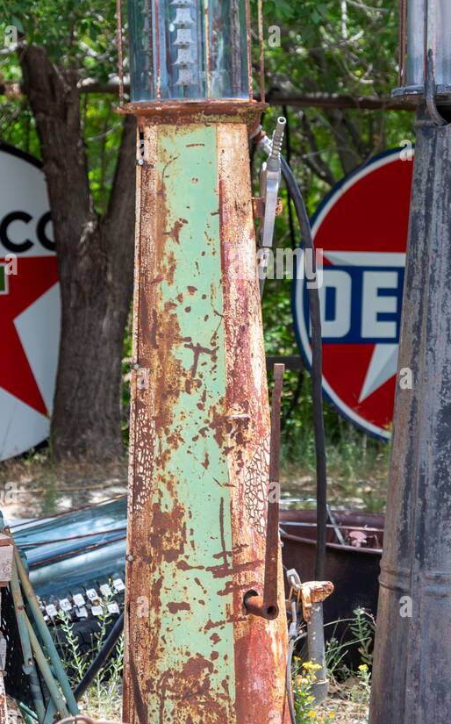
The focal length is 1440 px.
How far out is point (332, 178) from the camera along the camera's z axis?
10.2 metres

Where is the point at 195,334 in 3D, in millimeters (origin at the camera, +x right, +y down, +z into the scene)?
(-82, -74, 3890)

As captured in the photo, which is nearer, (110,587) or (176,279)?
(176,279)

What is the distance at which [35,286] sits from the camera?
859cm

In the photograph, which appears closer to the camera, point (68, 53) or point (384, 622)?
point (384, 622)

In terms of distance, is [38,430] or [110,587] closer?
[110,587]

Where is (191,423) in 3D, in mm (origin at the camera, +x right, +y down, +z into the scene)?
(-91, 165, 3892)

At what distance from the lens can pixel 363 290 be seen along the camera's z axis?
858 centimetres

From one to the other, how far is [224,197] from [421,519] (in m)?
1.05

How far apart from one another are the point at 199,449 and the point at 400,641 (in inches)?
31.8

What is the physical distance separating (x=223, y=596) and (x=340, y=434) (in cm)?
550

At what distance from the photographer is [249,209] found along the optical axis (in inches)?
157

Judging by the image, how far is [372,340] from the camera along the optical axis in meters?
8.53

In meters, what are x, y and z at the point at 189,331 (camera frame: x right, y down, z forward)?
(-0.10, -0.08, 3.89)

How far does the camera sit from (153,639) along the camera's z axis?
12.9 feet

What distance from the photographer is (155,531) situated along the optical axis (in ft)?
12.8

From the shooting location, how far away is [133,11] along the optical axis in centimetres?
416

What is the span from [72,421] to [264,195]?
4.57 m

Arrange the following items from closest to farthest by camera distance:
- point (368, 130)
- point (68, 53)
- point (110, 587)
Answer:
point (110, 587) → point (68, 53) → point (368, 130)

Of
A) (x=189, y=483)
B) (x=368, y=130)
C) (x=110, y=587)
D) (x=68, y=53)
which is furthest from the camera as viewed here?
(x=368, y=130)

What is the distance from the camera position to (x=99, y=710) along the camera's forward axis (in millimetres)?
5022

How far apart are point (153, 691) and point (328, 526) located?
7.04ft

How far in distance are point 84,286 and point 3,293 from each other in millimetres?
511
